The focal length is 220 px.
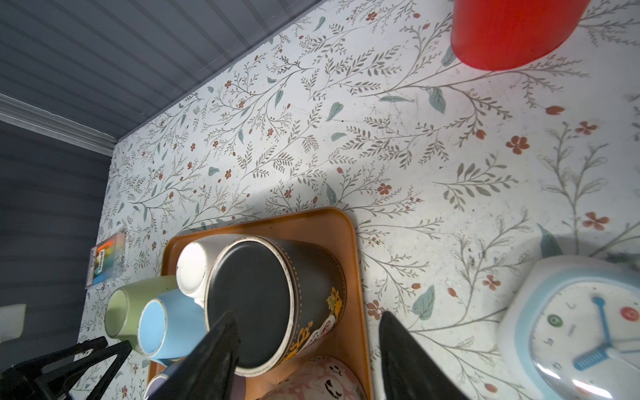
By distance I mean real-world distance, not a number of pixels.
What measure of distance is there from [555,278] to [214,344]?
8.81 inches

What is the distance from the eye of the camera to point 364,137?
0.29 metres

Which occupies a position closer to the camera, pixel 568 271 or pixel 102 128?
pixel 568 271

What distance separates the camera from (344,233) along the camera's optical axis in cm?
27.5

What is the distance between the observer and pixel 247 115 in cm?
42.2

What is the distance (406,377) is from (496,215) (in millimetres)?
204

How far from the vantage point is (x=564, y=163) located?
195 millimetres

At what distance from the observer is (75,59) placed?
48.8 centimetres

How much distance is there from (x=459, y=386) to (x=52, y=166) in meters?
0.99

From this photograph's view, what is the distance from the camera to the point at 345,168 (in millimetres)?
297

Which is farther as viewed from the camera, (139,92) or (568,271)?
(139,92)

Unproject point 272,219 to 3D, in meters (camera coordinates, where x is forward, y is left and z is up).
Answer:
(0.321, 0.052, -0.033)

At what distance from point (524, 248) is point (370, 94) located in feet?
0.75

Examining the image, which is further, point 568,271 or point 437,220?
point 437,220

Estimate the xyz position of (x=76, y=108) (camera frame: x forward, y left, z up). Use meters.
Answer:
(0.616, 0.639, 0.224)

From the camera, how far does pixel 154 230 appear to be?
0.49 m

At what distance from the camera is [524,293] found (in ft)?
0.55
